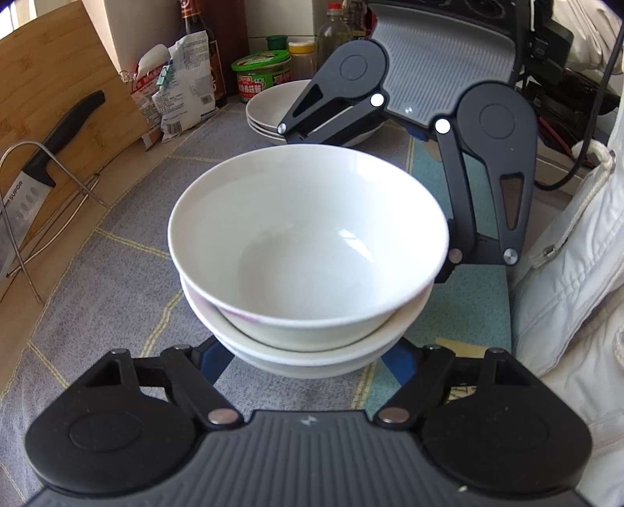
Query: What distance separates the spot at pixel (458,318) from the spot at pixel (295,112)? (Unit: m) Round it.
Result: Roughly 0.18 m.
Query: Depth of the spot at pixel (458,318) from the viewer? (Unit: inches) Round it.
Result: Roughly 8 in.
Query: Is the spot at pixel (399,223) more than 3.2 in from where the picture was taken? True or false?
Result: True.
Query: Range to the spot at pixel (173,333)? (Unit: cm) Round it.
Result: Roughly 20 cm.
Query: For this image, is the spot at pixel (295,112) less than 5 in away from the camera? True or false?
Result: False.
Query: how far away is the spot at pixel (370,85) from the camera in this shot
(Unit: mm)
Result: Roughly 134 mm.
